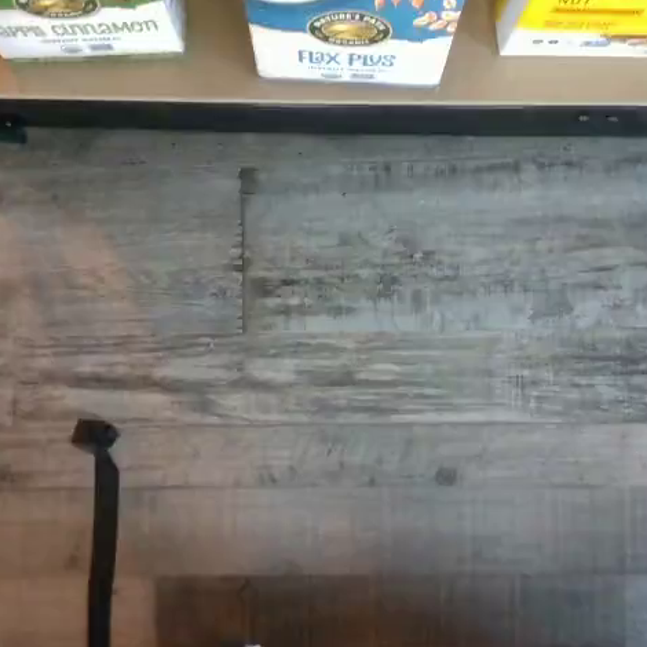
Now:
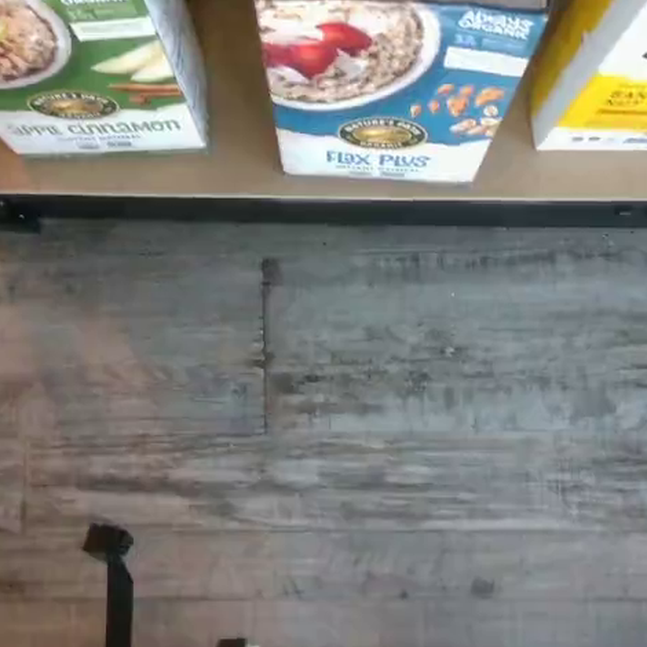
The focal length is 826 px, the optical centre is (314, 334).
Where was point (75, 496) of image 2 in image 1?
[63, 393]
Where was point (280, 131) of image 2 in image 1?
[252, 27]
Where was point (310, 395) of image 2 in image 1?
[286, 298]
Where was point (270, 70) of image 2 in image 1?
out of view
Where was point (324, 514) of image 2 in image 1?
[299, 408]
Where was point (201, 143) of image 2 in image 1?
[179, 47]
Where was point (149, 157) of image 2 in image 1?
[129, 62]
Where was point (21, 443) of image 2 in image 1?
[11, 343]
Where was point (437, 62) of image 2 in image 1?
out of view
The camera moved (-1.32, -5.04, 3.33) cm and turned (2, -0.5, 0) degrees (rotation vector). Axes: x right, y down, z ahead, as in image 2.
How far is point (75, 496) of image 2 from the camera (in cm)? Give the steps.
Same point in image 1: (63, 393)
Lens distortion: small
With the camera's turn undone = (63, 393) rotated by (-2, 0.5, 0) degrees = (70, 422)
Parallax in y = 422 - 496 = -74 px
Pixels from centre = 422 - 334 = 88 px
Depth = (focal length · move down - pixels from centre · move ahead) / parallax = (826 · (-5.04) - 88 · 3.33) / (-74) = (-4163.04 - 293.04) / (-74) = -4456.08 / (-74) = 60.2 cm
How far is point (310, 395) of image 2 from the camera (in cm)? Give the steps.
Same point in image 1: (286, 298)
Lens distortion: small
With the camera's turn undone = (286, 298) rotated by (-2, 0.5, 0) degrees = (293, 327)
Parallax in y = 327 - 395 = -68 px
Pixels from centre = 327 - 334 = -7 px
Depth = (focal length · move down - pixels from centre · move ahead) / parallax = (826 · (-5.04) - (-7) · 3.33) / (-68) = (-4163.04 - (-23.31)) / (-68) = -4139.73 / (-68) = 60.9 cm
